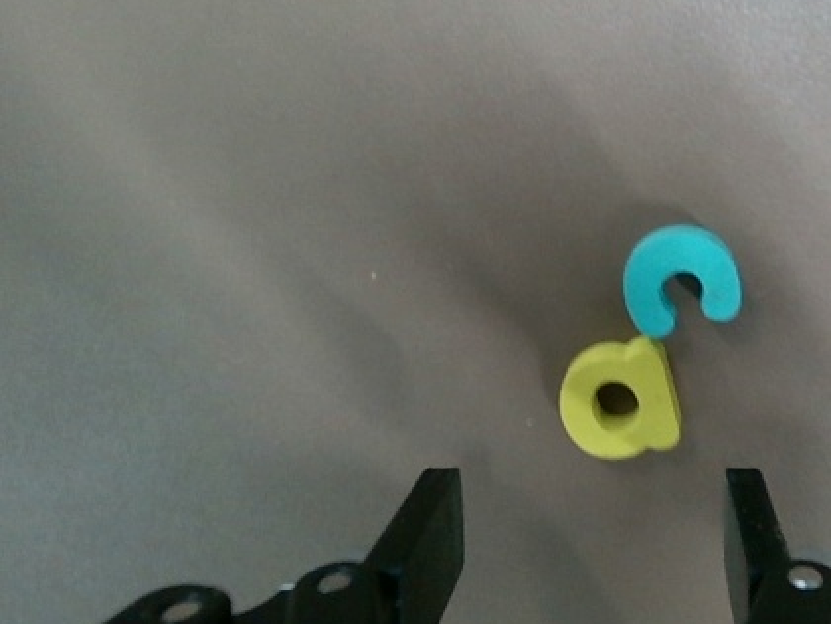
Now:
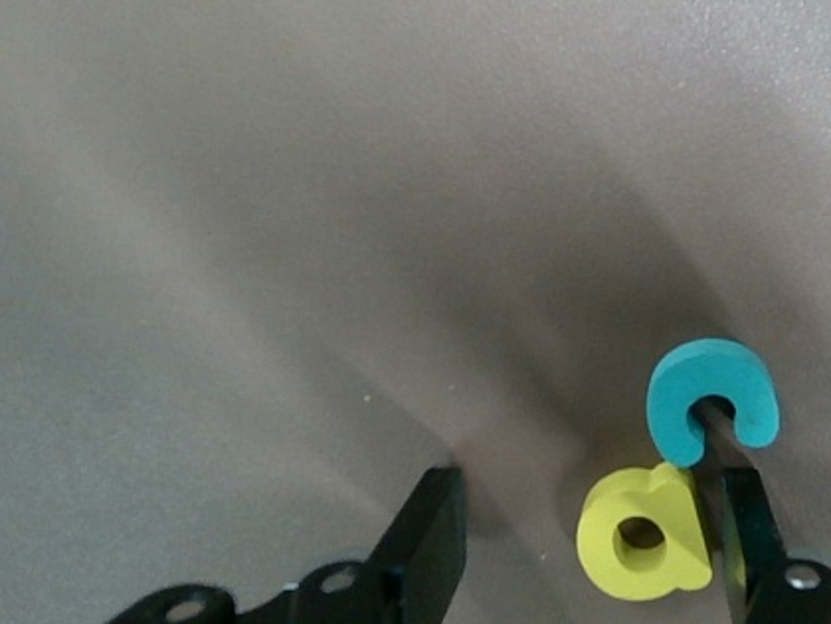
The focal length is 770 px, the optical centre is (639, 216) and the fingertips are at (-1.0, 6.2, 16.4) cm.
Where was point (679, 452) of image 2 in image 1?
[652, 325]
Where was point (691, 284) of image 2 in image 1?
[658, 189]
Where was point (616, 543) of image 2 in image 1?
[594, 406]
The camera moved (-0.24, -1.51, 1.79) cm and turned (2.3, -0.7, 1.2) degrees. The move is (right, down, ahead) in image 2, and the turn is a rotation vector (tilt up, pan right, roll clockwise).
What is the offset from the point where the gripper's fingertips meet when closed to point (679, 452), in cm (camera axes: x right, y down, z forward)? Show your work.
In image 1: (652, 325)
Lens distortion: small
Corrected for the turn = (652, 325) rotated by (-2.3, 0.7, -1.2) degrees = (664, 356)
Disparity in y = 356 - 452 = -96 px
Pixels from centre = 356 - 216 = 140 px
Depth = (focal length · move down - pixels from centre · move ahead) / disparity = (770 · (-1.51) - 140 · 1.79) / (-96) = (-1162.7 - 250.6) / (-96) = -1413.3 / (-96) = 14.7 cm
Right of the camera = (x - centre x) · depth / focal length = (679 - 639) · 14.7 / 770 = 0.8 cm
Down from the camera = (y - centre y) · depth / focal length = (452 - 216) · 14.7 / 770 = 4.5 cm
Offset = (right, down, depth) - fingertips = (0.8, 4.5, 14.7) - (-1.0, 6.2, 16.4) = (1.8, -1.7, -1.7) cm
Between the fingers? no
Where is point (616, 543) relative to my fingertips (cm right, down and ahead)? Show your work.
In image 1: (594, 406)
Lens distortion: small
Corrected for the turn = (594, 406) rotated by (-2.3, 0.7, -1.2) degrees = (607, 440)
Disparity in y = 440 - 543 = -103 px
Pixels from centre = 440 - 216 = 224 px
Depth = (focal length · move down - pixels from centre · move ahead) / disparity = (770 · (-1.51) - 224 · 1.79) / (-103) = (-1162.7 - 400.96) / (-103) = -1563.66 / (-103) = 15.2 cm
Right of the camera = (x - centre x) · depth / focal length = (616 - 639) · 15.2 / 770 = -0.5 cm
Down from the camera = (y - centre y) · depth / focal length = (543 - 216) · 15.2 / 770 = 6.5 cm
Offset = (right, down, depth) - fingertips = (-0.5, 6.5, 15.2) - (-1.0, 6.2, 16.4) = (0.5, 0.3, -1.2) cm
Between the fingers? yes
